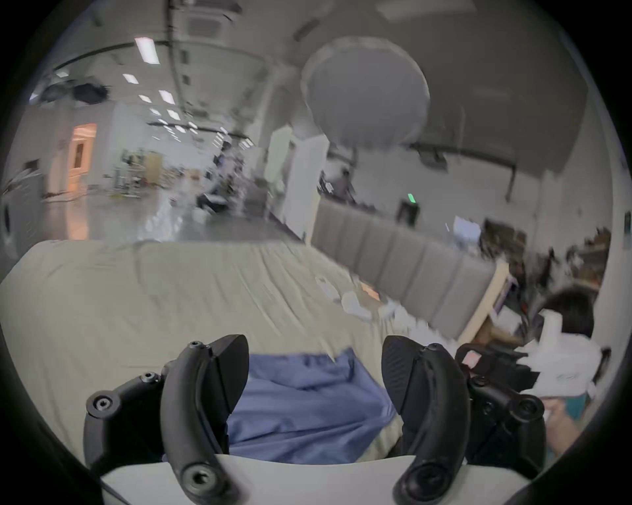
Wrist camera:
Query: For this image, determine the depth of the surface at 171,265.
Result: 658 millimeters
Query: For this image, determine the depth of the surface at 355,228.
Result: 1075 millimeters
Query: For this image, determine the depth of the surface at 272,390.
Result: 338 millimeters
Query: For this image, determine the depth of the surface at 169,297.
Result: 485 millimeters
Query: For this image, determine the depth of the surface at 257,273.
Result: 861 millimeters
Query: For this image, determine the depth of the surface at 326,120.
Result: 1118 millimeters
